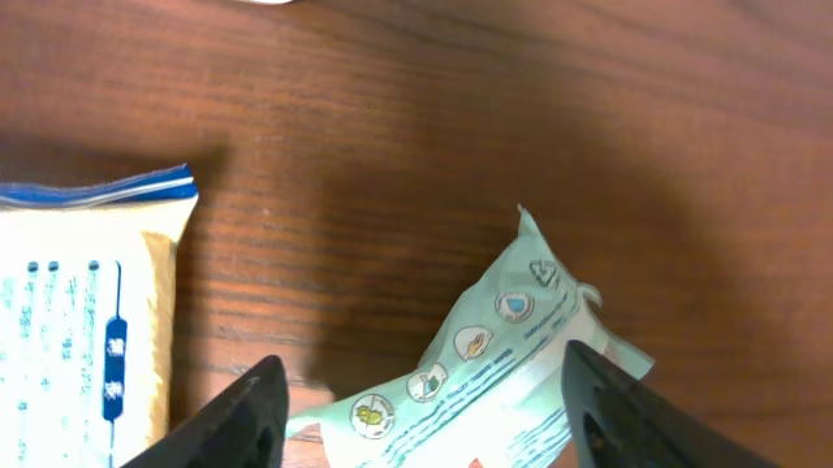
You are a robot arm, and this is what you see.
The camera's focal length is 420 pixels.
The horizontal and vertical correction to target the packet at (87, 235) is 91 mm left and 21 mm up.
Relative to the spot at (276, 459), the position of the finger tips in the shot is higher.
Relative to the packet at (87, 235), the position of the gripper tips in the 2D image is lower.
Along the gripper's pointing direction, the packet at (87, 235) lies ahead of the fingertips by 34 mm.
